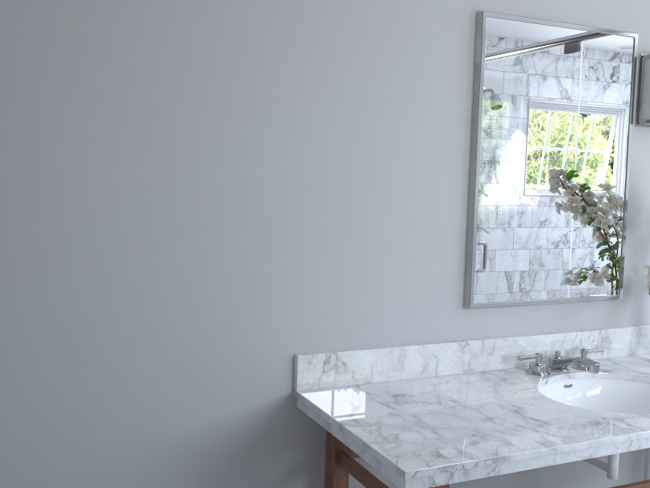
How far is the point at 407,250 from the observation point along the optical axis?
2305mm

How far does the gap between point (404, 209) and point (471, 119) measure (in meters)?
0.39

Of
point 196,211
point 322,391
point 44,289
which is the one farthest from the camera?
point 322,391

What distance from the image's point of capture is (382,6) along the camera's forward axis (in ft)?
7.15

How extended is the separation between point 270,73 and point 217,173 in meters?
0.33

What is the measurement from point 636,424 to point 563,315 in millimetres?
681

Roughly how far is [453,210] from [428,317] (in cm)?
36

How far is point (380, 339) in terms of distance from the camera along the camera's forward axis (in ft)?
7.54

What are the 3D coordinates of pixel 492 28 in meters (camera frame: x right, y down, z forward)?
(0.55, -0.70, 2.33)

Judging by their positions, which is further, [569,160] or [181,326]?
[569,160]

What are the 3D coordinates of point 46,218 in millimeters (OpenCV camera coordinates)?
(-720, -66, 1829)

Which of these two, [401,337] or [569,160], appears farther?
[569,160]

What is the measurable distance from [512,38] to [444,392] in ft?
3.86

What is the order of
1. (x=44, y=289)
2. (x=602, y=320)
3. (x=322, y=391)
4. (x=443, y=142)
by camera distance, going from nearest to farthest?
1. (x=44, y=289)
2. (x=322, y=391)
3. (x=443, y=142)
4. (x=602, y=320)

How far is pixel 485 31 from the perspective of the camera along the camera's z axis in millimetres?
2314

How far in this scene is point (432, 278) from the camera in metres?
2.36

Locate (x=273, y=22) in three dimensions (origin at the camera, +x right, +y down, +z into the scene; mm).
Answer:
(-148, -639, 2036)

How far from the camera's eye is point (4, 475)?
1852mm

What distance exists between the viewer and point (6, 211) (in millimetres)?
1786

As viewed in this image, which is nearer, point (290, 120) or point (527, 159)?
point (290, 120)

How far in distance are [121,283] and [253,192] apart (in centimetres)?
45

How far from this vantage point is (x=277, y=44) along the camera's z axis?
6.72 feet

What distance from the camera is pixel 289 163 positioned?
2.10m
